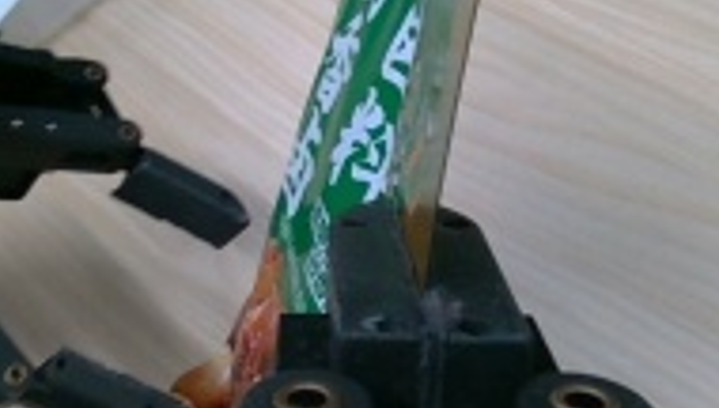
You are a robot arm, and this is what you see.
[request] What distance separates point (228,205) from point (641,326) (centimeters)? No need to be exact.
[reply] 14
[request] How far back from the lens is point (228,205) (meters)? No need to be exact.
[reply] 0.26
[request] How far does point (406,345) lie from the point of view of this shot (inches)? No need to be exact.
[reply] 3
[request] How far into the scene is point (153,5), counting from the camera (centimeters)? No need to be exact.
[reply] 40
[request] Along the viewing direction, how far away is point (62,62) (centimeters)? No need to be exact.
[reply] 25
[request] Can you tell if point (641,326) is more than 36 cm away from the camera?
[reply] no
